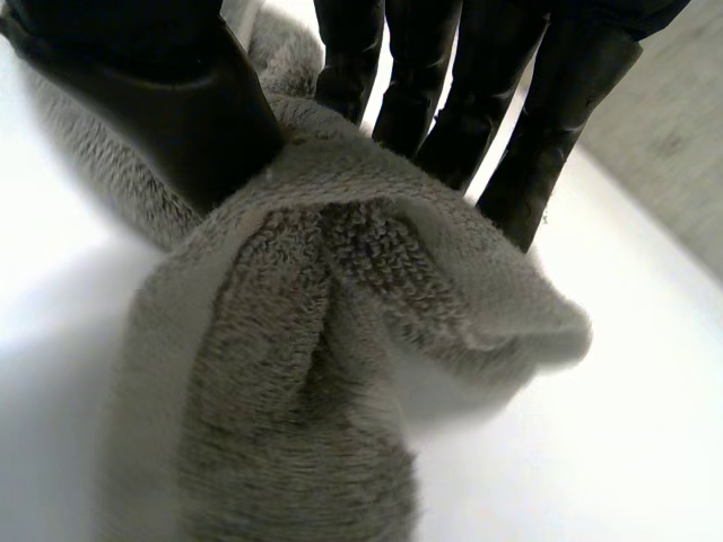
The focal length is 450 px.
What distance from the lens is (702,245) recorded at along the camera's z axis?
0.541m

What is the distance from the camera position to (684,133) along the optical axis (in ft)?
1.721

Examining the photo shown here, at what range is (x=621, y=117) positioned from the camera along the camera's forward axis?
0.560 m

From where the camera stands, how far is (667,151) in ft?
1.770

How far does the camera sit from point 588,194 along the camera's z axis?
0.487 metres

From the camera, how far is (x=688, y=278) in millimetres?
485

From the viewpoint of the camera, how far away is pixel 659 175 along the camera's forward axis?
1.806ft

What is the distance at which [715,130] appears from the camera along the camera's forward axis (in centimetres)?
50.6

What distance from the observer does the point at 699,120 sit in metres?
0.513
